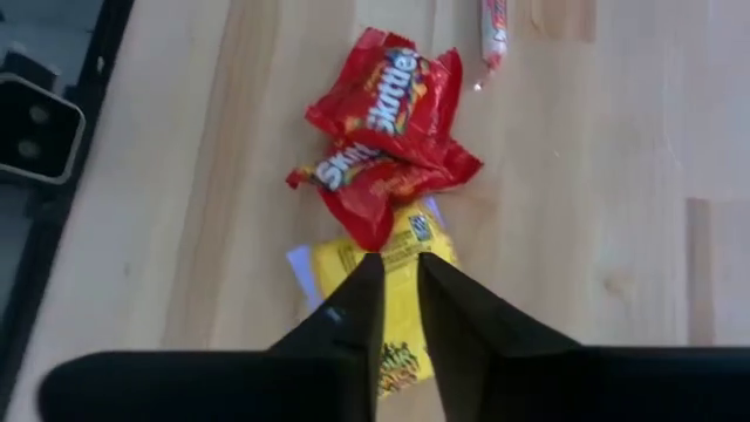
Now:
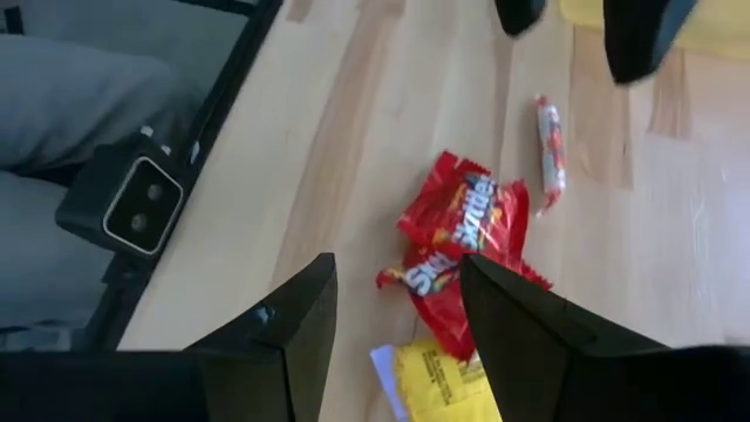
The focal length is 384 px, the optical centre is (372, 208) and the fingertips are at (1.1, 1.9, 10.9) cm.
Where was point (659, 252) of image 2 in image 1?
[617, 111]
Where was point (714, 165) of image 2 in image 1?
[693, 11]
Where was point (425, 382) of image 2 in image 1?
[342, 277]
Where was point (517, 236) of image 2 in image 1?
[446, 114]
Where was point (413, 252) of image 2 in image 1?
[331, 145]
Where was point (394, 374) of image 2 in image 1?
[312, 274]
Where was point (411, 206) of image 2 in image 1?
[324, 98]
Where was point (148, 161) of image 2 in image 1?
[17, 81]
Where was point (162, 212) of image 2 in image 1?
[58, 136]
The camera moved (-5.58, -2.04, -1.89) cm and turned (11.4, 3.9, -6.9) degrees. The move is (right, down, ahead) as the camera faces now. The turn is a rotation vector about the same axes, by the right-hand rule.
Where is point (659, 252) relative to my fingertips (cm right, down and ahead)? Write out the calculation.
Same point in image 1: (617, 111)
Lens distortion: small
Corrected for the turn = (617, 111) rotated by (-11.4, -3.9, 6.9) degrees = (582, 218)
Shift in x = 582 - 659 = -77 px
Pixels from centre = 582 - 372 = 210 px
Depth = (focal length * move right - pixels from centre * move ahead) / shift = (384 * (-5.58) - 210 * (-1.89)) / (-77) = (-2142.72 - (-396.9)) / (-77) = -1745.82 / (-77) = 22.7 cm
Right of the camera ~ 17.2 cm
Down from the camera ~ 2.6 cm
Offset = (right, down, depth) - fingertips = (17.2, 2.6, 22.7) - (1.1, 1.9, 10.9) = (16.1, 0.7, 11.8) cm
Between the fingers? no
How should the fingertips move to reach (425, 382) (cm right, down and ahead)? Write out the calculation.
Same point in image 1: (342, 277)
Lens distortion: small
Corrected for the turn = (342, 277) rotated by (-11.4, -3.9, 6.9) degrees = (300, 355)
Shift in x = 300 - 425 = -125 px
Pixels from centre = 300 - 372 = -72 px
Depth = (focal length * move right - pixels from centre * move ahead) / shift = (384 * (-5.58) - (-72) * (-1.89)) / (-125) = (-2142.72 - 136.08) / (-125) = -2278.8 / (-125) = 18.2 cm
Right of the camera = (x - centre x) * depth / focal length = (425 - 372) * 18.2 / 384 = 2.5 cm
Down from the camera = (y - centre y) * depth / focal length = (382 - 208) * 18.2 / 384 = 8.2 cm
Offset = (right, down, depth) - fingertips = (2.5, 8.2, 18.2) - (1.1, 1.9, 10.9) = (1.4, 6.3, 7.3) cm
Between the fingers? no
